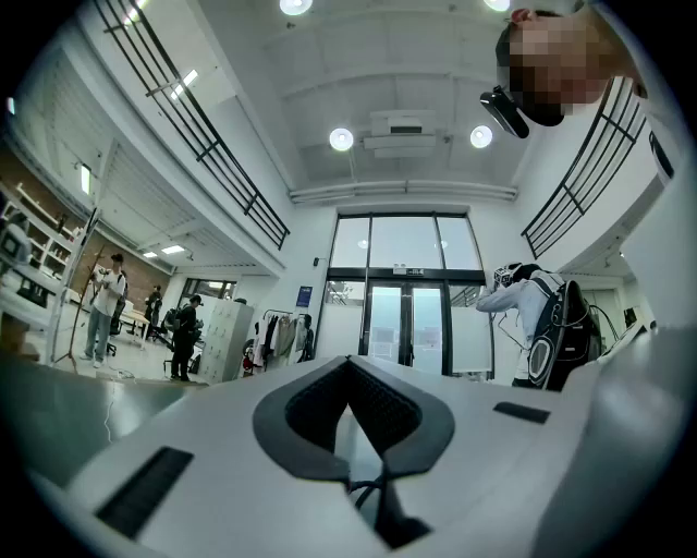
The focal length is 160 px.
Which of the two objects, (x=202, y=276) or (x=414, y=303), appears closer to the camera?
(x=414, y=303)

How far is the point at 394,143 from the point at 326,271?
12.126 feet

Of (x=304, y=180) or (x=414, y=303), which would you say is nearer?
(x=414, y=303)

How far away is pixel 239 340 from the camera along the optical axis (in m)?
3.152

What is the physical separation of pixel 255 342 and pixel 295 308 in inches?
42.26

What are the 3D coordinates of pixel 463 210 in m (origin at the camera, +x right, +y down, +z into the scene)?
(3.438, -2.008, 4.109)

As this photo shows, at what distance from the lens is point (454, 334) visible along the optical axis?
9.903ft

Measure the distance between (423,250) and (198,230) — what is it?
17.076 ft

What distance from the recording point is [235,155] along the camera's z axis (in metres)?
2.463

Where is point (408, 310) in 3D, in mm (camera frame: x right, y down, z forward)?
(1321, 673, 3380)

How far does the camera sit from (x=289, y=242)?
14.316 feet

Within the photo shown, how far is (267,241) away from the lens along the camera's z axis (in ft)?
10.716

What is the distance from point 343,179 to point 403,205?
2083 mm

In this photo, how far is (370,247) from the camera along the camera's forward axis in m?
4.246

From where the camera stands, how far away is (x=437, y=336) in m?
3.038

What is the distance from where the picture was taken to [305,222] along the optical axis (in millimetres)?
4600
